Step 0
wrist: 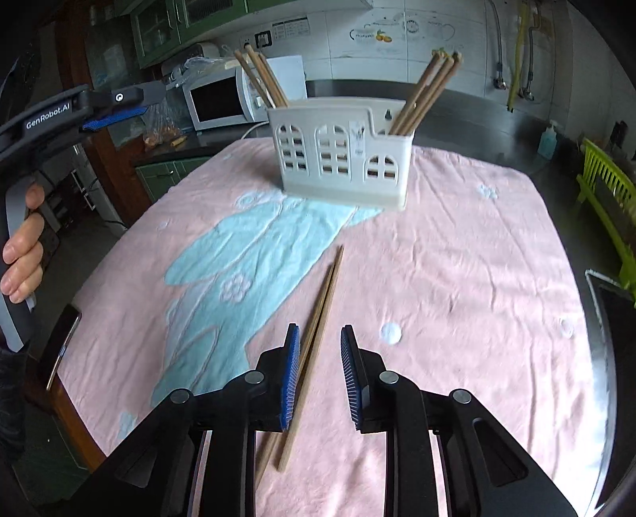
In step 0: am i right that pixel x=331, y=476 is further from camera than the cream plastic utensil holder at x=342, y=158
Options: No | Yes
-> No
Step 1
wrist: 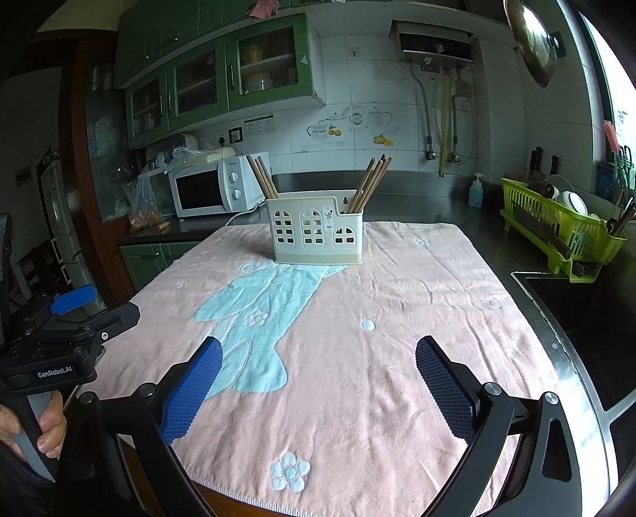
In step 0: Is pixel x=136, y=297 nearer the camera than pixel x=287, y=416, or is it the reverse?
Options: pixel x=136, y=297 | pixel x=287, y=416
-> pixel x=287, y=416
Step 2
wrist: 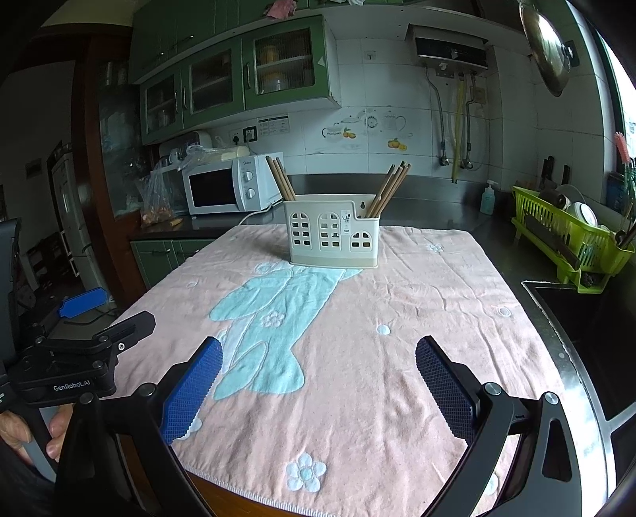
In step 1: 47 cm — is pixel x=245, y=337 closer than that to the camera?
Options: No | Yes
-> Yes
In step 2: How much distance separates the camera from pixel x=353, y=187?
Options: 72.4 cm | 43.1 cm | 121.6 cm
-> 121.6 cm
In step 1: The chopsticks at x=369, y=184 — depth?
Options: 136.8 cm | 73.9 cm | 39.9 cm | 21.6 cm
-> 39.9 cm
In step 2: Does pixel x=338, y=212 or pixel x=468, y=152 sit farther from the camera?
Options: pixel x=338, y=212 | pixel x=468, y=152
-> pixel x=468, y=152
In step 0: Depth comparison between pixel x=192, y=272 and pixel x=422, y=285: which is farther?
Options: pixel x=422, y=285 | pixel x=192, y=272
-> pixel x=192, y=272
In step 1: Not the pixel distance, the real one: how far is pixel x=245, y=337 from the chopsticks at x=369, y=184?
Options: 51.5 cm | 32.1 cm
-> 32.1 cm
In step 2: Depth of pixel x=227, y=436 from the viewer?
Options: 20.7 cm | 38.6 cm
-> 20.7 cm
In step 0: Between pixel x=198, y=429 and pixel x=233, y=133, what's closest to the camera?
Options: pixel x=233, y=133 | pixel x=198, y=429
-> pixel x=198, y=429
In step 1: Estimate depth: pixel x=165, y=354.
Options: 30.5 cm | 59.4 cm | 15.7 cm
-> 30.5 cm
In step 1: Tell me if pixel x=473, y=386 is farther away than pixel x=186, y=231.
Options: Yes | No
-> No
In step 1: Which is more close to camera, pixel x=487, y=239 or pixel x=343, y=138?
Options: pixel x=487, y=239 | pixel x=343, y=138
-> pixel x=487, y=239
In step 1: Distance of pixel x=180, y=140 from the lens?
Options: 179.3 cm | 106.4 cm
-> 106.4 cm
